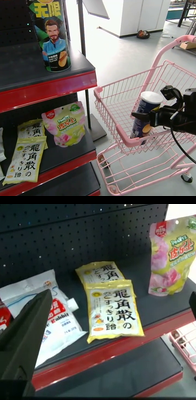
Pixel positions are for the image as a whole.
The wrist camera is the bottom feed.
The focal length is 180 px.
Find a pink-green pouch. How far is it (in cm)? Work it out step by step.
Pixel: (173, 253)
Endpoints: (177, 292), (178, 217)
Apparent size = sqrt((178 - 177)**2 + (292 - 217)**2) = 75 px
True size ~ 19.9 cm
Distance from the camera = focal length * true size / apparent size = 180 * 19.9 / 75 = 47.8 cm
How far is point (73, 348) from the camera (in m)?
0.404
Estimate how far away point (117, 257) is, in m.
0.633
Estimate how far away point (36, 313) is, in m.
0.101
